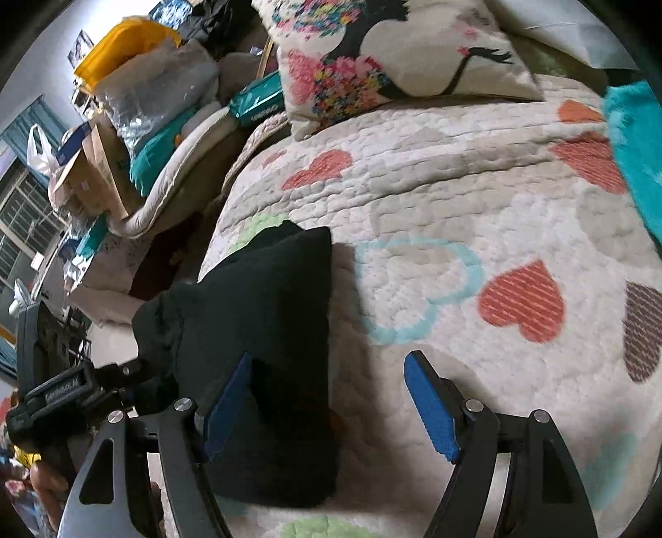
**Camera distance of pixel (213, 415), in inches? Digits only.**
3

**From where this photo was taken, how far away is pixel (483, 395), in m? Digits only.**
0.12

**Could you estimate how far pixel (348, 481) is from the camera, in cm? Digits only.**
12

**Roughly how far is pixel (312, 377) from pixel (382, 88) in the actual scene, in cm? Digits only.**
33

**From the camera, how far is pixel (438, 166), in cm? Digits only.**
19

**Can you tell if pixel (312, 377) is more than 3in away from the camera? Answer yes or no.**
yes

